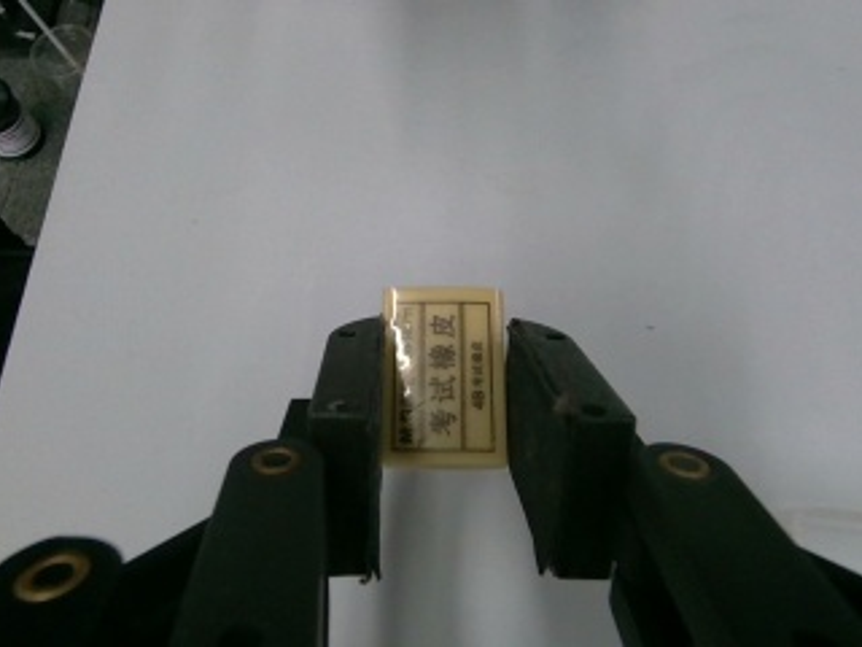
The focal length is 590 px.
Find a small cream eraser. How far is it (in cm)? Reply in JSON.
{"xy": [443, 370], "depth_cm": 9.6}
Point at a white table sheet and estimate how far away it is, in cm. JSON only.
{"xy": [626, 163], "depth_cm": 16.1}
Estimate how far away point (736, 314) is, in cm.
14.6
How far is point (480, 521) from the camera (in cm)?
13.1
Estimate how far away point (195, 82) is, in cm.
17.4
